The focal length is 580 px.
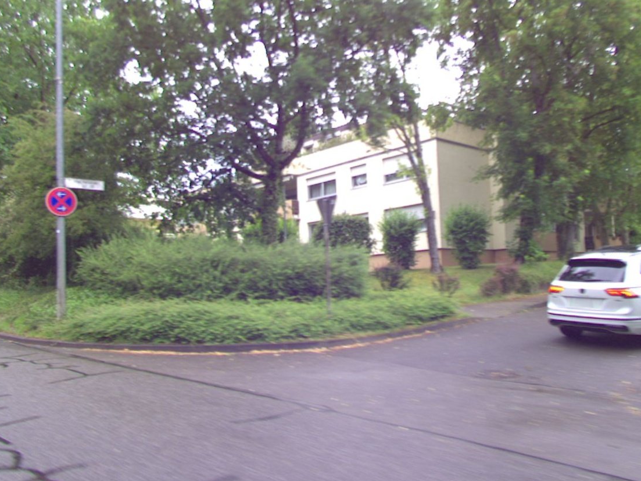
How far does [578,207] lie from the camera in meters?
23.9

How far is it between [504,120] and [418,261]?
6.46 m

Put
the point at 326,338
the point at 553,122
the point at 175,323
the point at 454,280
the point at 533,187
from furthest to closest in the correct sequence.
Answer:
1. the point at 553,122
2. the point at 533,187
3. the point at 454,280
4. the point at 326,338
5. the point at 175,323

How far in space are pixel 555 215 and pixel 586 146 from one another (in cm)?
300

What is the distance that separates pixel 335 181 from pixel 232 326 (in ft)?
83.0

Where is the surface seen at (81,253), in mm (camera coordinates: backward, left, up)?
(-17061, 6984, -383)

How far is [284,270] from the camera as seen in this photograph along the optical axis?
13.0 m

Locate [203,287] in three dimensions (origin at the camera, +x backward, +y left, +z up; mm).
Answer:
(-12581, 2524, -979)

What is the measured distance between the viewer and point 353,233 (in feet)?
76.7

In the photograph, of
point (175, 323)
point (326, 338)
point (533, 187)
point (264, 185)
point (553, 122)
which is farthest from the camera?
point (553, 122)

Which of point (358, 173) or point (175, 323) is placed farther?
point (358, 173)

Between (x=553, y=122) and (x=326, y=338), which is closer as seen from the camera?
(x=326, y=338)

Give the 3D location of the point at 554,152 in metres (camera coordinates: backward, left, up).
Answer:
(-20.92, -8.50, 3.11)

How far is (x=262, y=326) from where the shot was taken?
10.9 meters

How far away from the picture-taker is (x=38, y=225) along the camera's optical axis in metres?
16.2

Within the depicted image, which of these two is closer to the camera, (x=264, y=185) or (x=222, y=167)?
(x=264, y=185)

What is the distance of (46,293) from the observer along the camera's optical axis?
663 inches

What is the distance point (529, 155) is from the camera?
829 inches

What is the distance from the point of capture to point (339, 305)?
42.8ft

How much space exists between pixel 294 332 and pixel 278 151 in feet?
25.2

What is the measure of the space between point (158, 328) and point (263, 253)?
136 inches

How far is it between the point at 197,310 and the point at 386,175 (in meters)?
23.2

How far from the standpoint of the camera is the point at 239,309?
11313 mm
